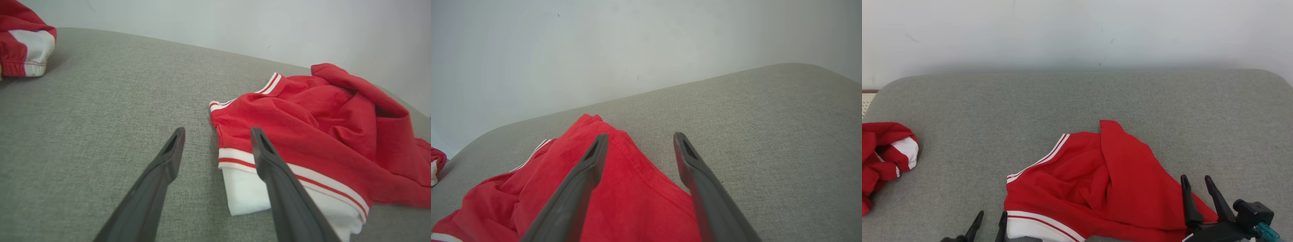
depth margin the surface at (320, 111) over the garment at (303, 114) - 3.0 centimeters.
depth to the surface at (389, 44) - 59.1 centimeters.
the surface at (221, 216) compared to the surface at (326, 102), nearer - The surface at (221, 216).
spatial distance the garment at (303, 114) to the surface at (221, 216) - 12.6 centimeters.
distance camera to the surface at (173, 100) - 19.0 centimeters.
